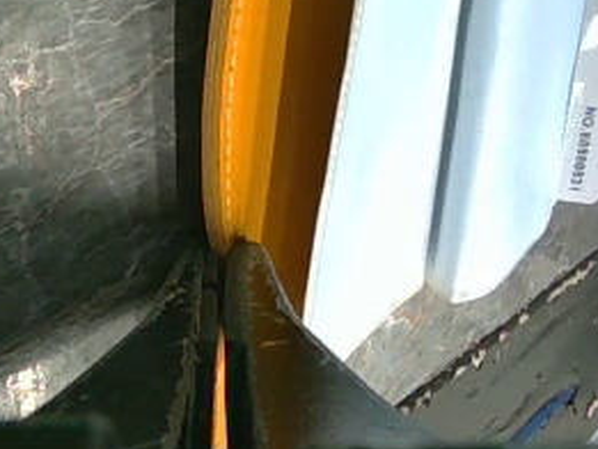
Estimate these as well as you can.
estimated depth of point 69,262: 5.1 inches.
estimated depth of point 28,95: 4.4 inches.
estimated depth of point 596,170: 9.1 inches.
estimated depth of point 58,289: 5.1 inches.
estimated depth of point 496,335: 11.6 inches.
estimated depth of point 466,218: 7.8 inches.
